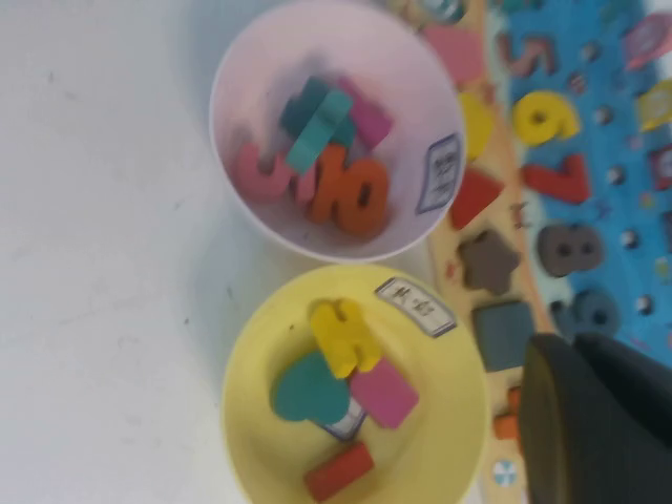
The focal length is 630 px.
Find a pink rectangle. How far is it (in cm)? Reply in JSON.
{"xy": [385, 392], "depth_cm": 30.9}
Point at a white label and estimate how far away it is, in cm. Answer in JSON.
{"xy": [415, 305], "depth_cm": 30.0}
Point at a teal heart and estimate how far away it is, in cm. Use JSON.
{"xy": [307, 390], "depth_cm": 29.6}
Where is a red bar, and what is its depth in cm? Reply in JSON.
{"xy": [338, 474], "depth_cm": 29.4}
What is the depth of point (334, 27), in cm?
31.0
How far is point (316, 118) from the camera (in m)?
0.30
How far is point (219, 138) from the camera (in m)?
0.28
